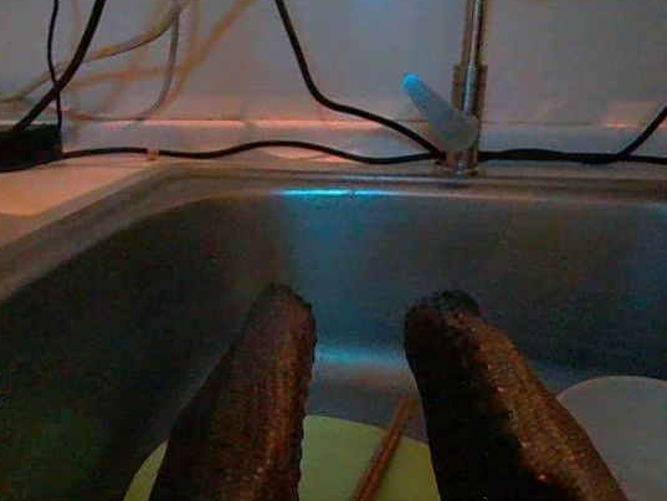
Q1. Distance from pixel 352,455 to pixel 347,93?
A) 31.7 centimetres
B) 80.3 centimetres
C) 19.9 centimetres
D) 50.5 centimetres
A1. A) 31.7 centimetres

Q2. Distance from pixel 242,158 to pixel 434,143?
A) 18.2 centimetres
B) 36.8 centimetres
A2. A) 18.2 centimetres

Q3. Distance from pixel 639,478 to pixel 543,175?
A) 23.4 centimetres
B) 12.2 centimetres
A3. A) 23.4 centimetres

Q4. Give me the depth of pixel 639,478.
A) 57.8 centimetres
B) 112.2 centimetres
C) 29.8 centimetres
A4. C) 29.8 centimetres

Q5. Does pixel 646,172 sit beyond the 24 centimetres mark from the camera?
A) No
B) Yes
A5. B) Yes

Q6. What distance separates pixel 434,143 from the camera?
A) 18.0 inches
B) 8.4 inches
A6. A) 18.0 inches

